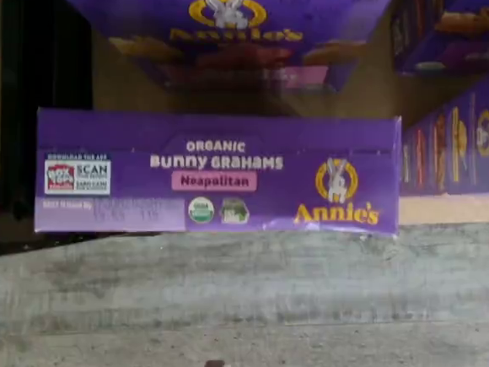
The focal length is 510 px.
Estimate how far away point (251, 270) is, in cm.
45.8
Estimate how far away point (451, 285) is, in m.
0.446
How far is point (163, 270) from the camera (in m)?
0.463
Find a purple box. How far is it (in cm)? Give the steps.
Location: (131, 172)
Endpoints: (37, 170), (397, 180)
Size in the image = sqrt((397 - 37)^2 + (180 - 170)^2) = 360 px
Physical size: about 13.6 cm
Distance from the camera = focal length * physical size / size in the image = 510 * 13.6 / 360 = 19.3 cm
